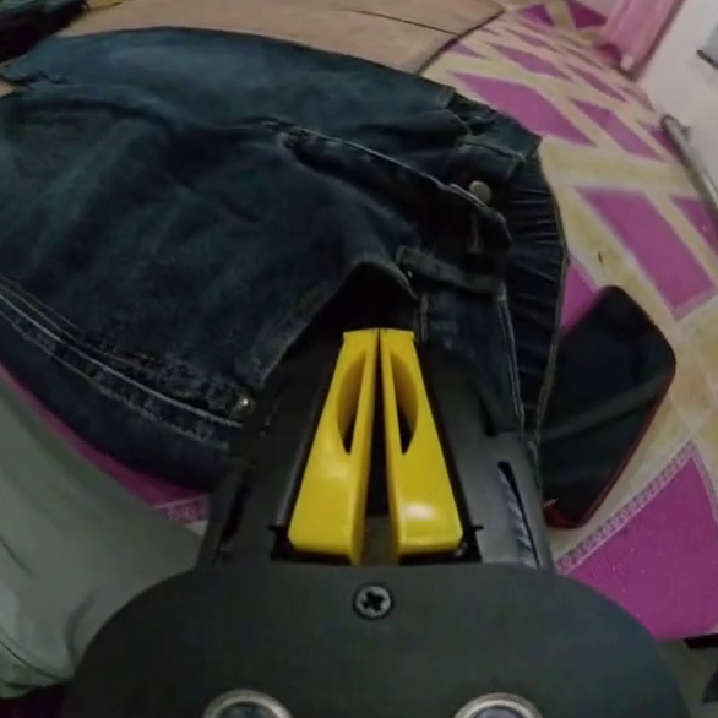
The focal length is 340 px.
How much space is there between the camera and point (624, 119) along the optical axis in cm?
55.7

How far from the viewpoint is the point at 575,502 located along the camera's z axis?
18.4 cm

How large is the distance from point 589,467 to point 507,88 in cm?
62.4

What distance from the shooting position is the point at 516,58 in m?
0.586

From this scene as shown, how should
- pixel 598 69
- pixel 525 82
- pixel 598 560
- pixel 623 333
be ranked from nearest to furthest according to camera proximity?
pixel 598 560, pixel 623 333, pixel 525 82, pixel 598 69

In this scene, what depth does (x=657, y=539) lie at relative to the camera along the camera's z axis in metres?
0.181

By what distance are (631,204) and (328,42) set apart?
572 millimetres

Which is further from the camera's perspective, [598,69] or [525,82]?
[598,69]

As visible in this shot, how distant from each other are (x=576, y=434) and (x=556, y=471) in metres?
0.031

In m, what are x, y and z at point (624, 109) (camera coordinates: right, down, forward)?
(0.707, -0.664, 0.601)

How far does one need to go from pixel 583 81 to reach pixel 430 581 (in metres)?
1.148

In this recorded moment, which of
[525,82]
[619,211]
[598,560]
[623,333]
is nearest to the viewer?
[598,560]

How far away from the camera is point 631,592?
16.4 centimetres

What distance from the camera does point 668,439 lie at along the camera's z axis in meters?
0.220

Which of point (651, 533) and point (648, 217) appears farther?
point (648, 217)

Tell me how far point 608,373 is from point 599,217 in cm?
23.7

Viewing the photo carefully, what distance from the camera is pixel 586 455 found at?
19.7 cm

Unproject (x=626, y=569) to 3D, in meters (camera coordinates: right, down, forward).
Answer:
(0.183, 0.152, 0.172)

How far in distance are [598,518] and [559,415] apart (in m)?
0.080

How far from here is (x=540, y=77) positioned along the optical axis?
1.787 ft

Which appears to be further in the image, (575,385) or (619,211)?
(619,211)

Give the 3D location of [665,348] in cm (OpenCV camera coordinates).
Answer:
(28.1, -0.4, 24.0)

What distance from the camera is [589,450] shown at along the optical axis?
19.8 centimetres
